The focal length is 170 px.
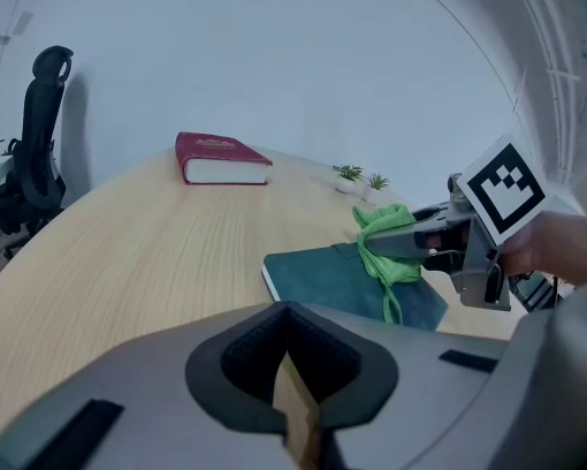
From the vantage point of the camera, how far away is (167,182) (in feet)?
0.83

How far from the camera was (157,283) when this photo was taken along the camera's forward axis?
0.403ft

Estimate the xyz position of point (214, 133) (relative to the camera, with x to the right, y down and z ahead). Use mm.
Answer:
(-396, -507, 732)

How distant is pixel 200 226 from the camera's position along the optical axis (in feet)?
0.65

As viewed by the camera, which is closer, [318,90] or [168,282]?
[168,282]

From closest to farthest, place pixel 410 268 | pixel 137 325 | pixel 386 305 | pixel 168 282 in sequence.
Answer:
pixel 137 325, pixel 168 282, pixel 386 305, pixel 410 268

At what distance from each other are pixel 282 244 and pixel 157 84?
1050 mm

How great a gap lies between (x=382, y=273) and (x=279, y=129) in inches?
33.14

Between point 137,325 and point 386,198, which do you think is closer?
point 137,325

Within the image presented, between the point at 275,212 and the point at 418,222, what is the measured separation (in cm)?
20.3

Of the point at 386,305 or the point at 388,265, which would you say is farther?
the point at 388,265

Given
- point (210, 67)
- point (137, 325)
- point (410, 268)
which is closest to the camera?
point (137, 325)

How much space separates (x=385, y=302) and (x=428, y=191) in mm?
1472

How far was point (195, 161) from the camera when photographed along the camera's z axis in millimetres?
252

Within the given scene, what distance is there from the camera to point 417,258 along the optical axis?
6.66 inches

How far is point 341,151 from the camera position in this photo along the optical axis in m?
0.89

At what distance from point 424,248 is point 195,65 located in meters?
1.08

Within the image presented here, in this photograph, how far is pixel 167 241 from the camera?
16.2cm

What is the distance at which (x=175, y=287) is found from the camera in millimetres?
128

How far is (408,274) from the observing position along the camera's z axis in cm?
18.5

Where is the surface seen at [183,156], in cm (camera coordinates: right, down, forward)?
(-19.3, -13.5, 25.2)

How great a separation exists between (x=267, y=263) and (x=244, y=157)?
0.845 feet

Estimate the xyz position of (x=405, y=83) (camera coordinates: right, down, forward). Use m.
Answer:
(0.685, -0.872, 0.704)
